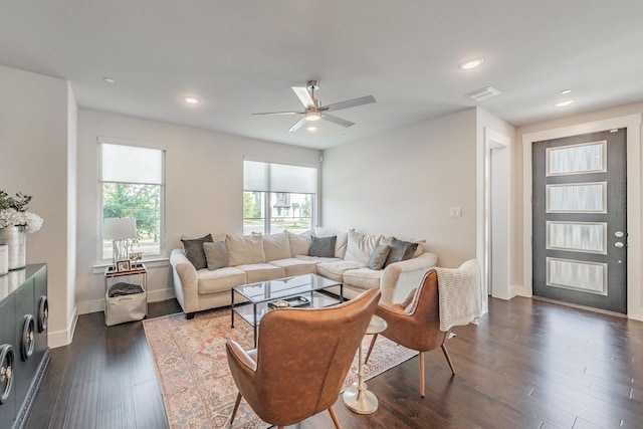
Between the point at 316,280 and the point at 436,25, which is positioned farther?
the point at 316,280

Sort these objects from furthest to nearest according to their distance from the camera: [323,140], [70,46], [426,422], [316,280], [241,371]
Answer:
[323,140], [316,280], [70,46], [426,422], [241,371]

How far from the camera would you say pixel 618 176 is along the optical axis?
362cm

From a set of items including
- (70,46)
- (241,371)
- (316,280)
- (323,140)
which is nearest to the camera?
(241,371)

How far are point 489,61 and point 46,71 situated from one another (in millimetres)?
4055

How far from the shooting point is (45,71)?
8.72 ft

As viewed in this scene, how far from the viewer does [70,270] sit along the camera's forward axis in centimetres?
313

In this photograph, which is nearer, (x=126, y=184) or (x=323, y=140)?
(x=126, y=184)

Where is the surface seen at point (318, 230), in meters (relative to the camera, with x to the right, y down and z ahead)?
(-0.05, 0.32, 5.66)

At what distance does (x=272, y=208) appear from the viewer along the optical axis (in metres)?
5.50

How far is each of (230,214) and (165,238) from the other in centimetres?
106

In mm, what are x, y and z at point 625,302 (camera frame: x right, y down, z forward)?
(3837, 1116, 3580)

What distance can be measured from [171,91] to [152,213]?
1.94 metres

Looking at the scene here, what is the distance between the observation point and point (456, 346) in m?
2.81

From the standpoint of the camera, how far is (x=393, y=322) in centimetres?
223

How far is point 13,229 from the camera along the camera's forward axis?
7.24 ft

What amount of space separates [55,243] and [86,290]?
127 cm

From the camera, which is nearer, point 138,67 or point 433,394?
point 433,394

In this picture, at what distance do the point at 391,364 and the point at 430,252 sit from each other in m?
1.92

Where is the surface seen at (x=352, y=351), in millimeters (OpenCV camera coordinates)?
(158, 706, 1465)

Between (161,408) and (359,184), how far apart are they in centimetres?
421

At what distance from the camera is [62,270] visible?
2805 mm

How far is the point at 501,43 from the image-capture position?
221 cm
